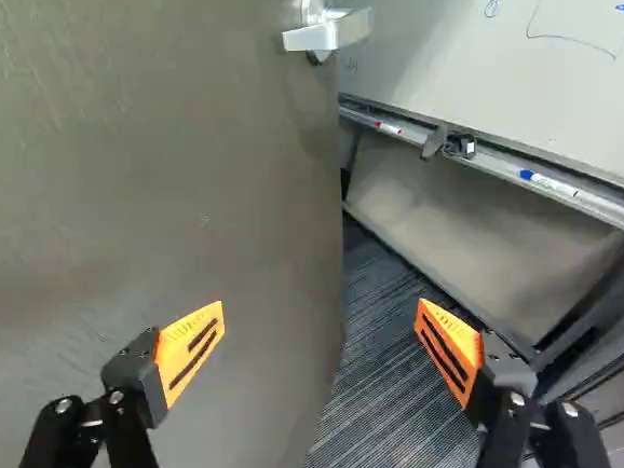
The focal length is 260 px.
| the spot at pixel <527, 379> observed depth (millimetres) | 107 |
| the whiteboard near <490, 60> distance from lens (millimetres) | 623 |
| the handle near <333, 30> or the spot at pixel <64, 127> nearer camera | spot at pixel <64, 127> |
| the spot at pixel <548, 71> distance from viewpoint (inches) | 21.1 |
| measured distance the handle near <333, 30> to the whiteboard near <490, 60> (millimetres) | 574 |
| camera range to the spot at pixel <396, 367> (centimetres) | 94.1 |
